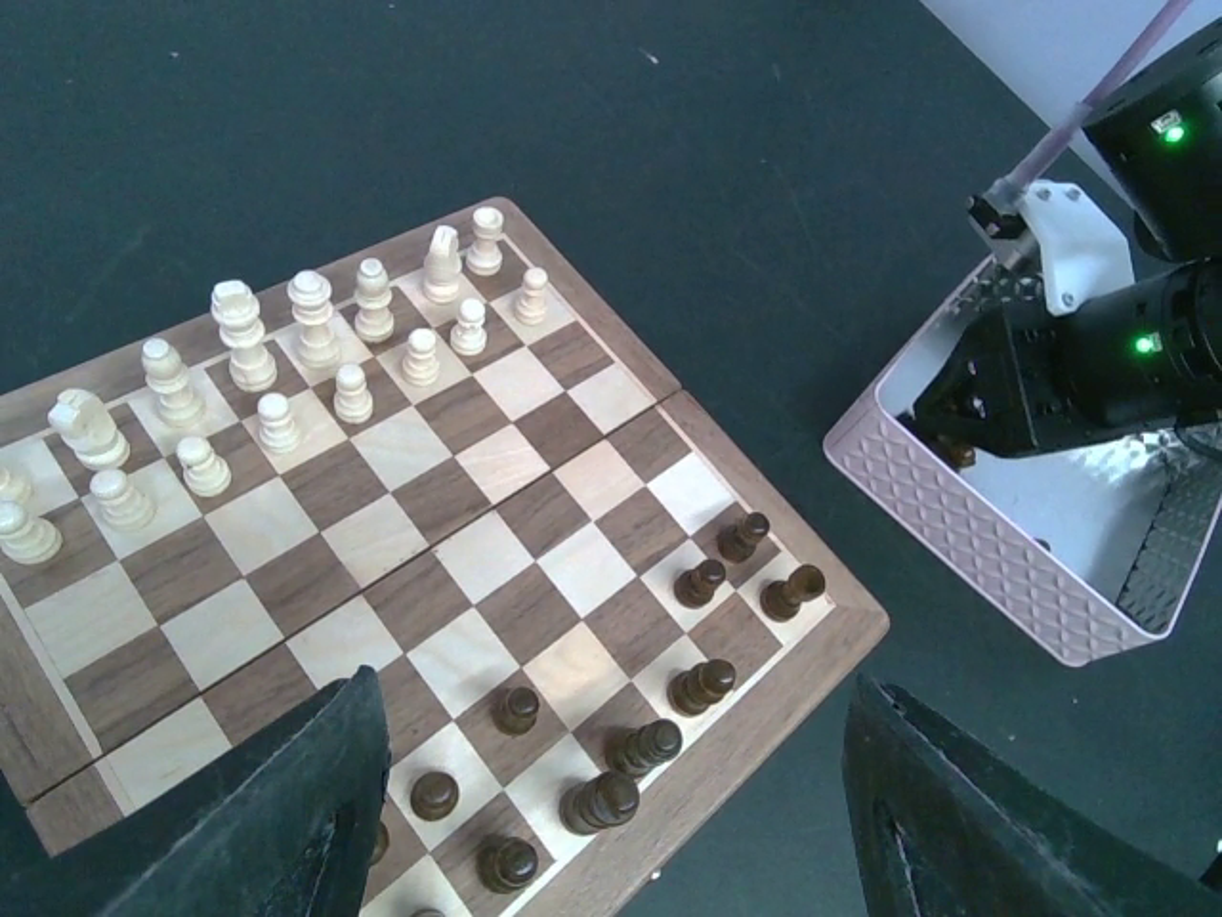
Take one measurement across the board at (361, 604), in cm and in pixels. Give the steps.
Actual size ≈ 26.5 cm
Edge pixels: (139, 807), (643, 348)
Size in pixels = √((643 − 139)² + (807 − 348)²) = 682 px
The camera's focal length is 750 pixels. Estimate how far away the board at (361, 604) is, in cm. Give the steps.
Distance = focal length × actual size ÷ size in pixels = 750 × 26.5 ÷ 682 = 29.1 cm
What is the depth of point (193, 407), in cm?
28.9
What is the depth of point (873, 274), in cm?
47.0
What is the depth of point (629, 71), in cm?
50.9
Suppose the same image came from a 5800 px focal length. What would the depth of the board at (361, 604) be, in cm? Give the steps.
Distance = focal length × actual size ÷ size in pixels = 5800 × 26.5 ÷ 682 = 225.4 cm
